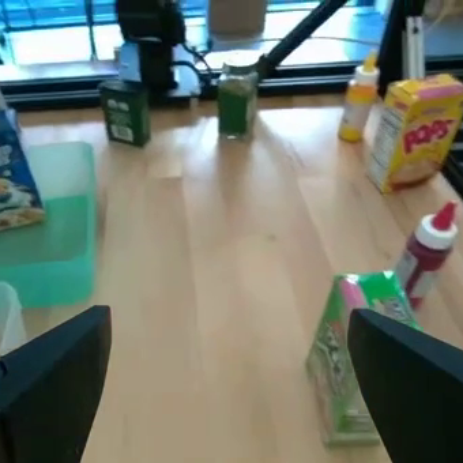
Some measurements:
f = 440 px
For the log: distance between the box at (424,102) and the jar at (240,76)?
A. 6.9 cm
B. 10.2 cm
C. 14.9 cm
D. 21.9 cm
D. 21.9 cm
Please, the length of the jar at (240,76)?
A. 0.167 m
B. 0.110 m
B. 0.110 m
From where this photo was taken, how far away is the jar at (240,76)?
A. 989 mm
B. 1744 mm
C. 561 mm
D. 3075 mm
C. 561 mm
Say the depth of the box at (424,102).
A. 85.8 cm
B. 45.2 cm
B. 45.2 cm
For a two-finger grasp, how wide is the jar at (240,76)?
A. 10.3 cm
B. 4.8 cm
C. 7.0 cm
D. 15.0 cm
B. 4.8 cm
